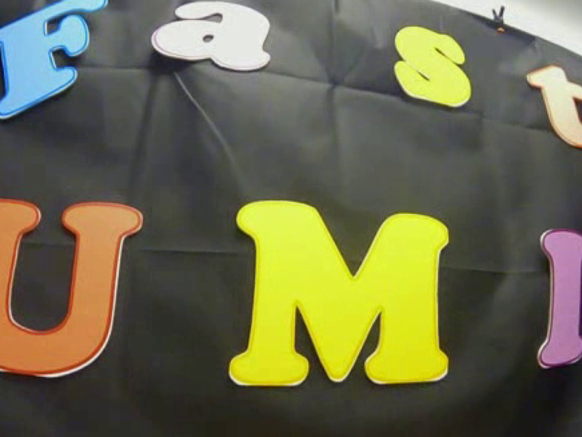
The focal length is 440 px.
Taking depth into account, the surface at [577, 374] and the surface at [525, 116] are 62.4 cm apart.
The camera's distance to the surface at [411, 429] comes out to 58.9 cm.
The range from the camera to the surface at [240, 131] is 66.9 cm.
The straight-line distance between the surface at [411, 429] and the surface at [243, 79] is 71.9 cm.
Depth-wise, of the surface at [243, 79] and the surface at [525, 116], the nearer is the surface at [243, 79].
